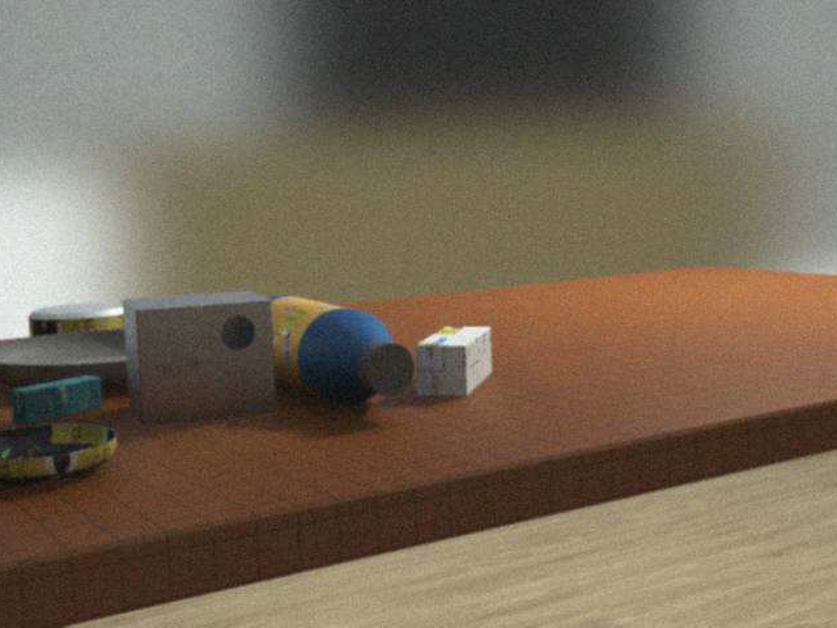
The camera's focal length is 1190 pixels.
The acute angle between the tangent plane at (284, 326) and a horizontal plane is 55 deg.
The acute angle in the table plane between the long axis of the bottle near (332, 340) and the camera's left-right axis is 63 deg.
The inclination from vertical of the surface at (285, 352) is 3 deg.
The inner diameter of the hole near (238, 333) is 0.02 m.
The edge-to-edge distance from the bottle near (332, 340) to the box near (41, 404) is 0.11 m.
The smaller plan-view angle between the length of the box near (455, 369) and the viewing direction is 14 deg.
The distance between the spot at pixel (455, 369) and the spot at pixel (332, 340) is 0.08 m.
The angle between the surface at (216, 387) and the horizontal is 90 deg.
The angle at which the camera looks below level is 7 deg.
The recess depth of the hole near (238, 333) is 0.03 m.
